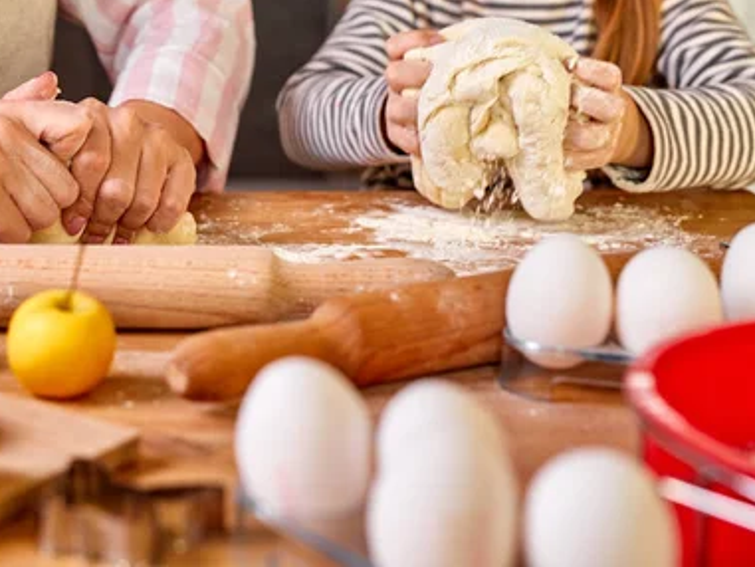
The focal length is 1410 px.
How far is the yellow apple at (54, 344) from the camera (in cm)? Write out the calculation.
Edges: (60, 289), (60, 399)
Actual span ≈ 6.7 cm
Span in the image = 399 − 289 = 110 px
Depth = focal length × actual span ÷ span in the image = 1410 × 6.7 ÷ 110 = 85.9 cm
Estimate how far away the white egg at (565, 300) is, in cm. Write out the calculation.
Edges: (559, 233), (559, 367)
Actual span ≈ 8.1 cm
Span in the image = 367 − 233 = 134 px
Depth = focal length × actual span ÷ span in the image = 1410 × 8.1 ÷ 134 = 85.2 cm
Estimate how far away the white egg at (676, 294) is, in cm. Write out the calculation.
Edges: (644, 250), (644, 354)
Actual span ≈ 6.1 cm
Span in the image = 354 − 250 = 104 px
Depth = focal length × actual span ÷ span in the image = 1410 × 6.1 ÷ 104 = 82.7 cm
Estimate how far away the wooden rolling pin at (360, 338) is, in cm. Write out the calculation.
Edges: (167, 373), (504, 313)
Actual span ≈ 21.5 cm
Span in the image = √((504 − 167)² + (373 − 313)²) = 342 px
Depth = focal length × actual span ÷ span in the image = 1410 × 21.5 ÷ 342 = 88.6 cm
